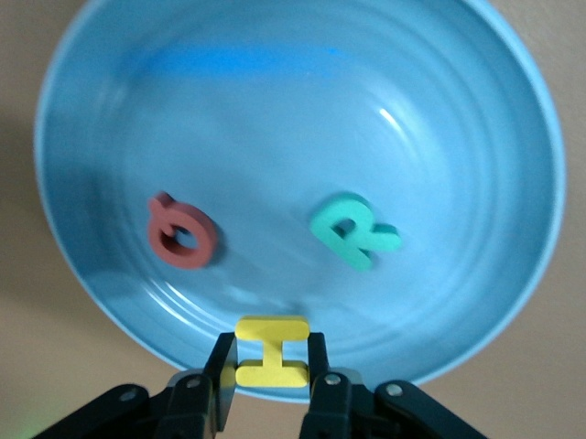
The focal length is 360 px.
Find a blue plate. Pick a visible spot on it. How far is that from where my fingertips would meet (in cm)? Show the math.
Where the fingertips would meet: pixel (271, 349), depth ≈ 16.4 cm
Blue plate: pixel (302, 110), depth ≈ 13.3 cm
Ahead = object depth − fingertip depth = 13.3 − 16.4 = -3.1 cm
Right of the fingertips ≈ 1.4 cm
Down from the fingertips ≈ -10.1 cm
Distance = √(ahead² + right² + down²) = √((-3.1)² + 1.4² + (-10.1)²) = 10.7 cm
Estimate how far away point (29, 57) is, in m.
0.139
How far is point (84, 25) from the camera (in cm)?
11.0
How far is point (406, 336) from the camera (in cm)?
17.1
